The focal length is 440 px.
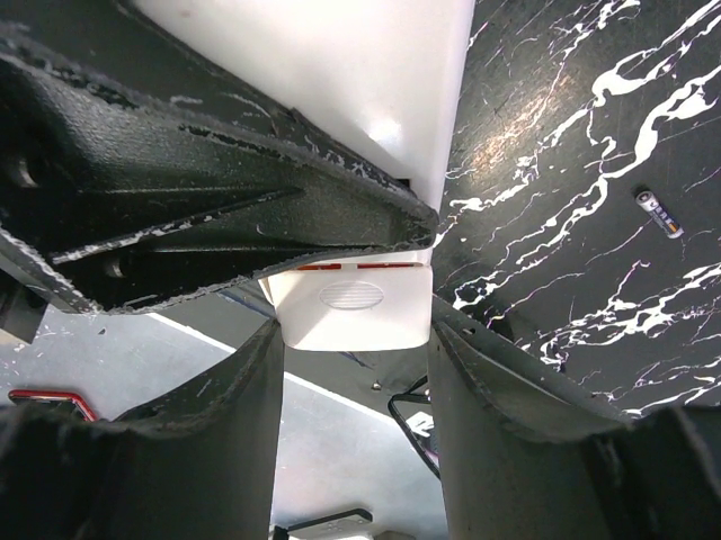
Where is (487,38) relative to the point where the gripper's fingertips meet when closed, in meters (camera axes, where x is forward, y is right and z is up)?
(0.077, 0.065, 0.141)

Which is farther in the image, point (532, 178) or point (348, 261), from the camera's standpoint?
point (532, 178)

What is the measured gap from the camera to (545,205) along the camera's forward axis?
0.957 feet

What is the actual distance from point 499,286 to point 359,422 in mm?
235

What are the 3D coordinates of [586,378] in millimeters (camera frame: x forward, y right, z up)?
(420, 212, -100)

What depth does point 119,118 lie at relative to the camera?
72 millimetres

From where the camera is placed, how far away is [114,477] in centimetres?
4.7

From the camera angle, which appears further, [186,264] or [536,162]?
[536,162]

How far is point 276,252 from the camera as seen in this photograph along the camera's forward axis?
105 mm

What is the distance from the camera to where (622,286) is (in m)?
0.338

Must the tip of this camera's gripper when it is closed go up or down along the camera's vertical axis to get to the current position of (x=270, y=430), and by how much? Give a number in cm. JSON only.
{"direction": "down", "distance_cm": 2.0}

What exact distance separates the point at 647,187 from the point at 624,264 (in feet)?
0.219

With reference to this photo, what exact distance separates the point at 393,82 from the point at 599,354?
15.56 inches

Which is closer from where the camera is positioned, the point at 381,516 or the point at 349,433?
the point at 349,433

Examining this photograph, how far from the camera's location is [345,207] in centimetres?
9.5

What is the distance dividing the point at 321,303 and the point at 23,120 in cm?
8.4

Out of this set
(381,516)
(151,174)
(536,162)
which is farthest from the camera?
(381,516)

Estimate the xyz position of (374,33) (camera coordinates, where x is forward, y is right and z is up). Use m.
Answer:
(0.069, 0.002, 0.038)

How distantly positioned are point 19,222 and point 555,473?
0.090 metres

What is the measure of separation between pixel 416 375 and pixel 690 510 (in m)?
0.396

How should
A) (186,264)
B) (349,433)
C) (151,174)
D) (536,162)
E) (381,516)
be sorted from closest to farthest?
(151,174) < (186,264) < (536,162) < (349,433) < (381,516)

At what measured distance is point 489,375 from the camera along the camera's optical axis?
0.095 m

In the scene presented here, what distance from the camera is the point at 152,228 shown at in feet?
0.277

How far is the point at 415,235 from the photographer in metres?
0.104

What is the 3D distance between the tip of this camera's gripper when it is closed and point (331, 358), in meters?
0.266

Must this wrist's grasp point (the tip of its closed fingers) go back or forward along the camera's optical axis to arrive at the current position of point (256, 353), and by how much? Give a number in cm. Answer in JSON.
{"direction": "back", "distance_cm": 4.0}

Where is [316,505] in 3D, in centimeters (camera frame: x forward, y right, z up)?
(65.1, -7.3, -34.3)
